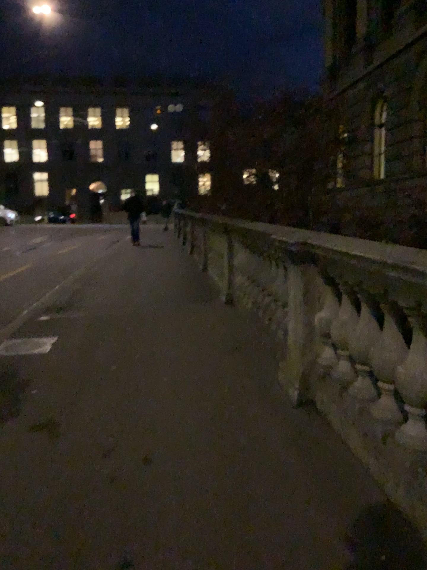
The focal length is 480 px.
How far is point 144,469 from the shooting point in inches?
93.1

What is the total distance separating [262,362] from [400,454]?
1881mm

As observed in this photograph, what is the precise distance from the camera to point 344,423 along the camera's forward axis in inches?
98.0

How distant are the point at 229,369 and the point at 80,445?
1.41 m

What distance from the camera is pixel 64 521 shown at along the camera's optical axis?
78.8 inches

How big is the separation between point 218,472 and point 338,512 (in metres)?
0.60

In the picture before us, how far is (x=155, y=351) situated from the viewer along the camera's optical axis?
4.26 metres

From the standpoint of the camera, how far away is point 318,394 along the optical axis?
2.93 meters

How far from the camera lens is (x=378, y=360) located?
7.39 ft

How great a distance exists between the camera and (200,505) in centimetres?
207

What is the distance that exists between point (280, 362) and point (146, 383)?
3.27ft

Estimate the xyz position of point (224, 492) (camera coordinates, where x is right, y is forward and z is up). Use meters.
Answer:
(0.05, 2.15, -0.96)

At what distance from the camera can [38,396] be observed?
11.1 feet

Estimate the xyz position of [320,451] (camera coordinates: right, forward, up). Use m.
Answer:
(0.55, 2.44, -0.88)

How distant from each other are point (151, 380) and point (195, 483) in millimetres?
1417

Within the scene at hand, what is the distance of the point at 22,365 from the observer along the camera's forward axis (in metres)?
4.07

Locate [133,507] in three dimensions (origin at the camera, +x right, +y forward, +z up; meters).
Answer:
(-0.34, 2.07, -0.99)
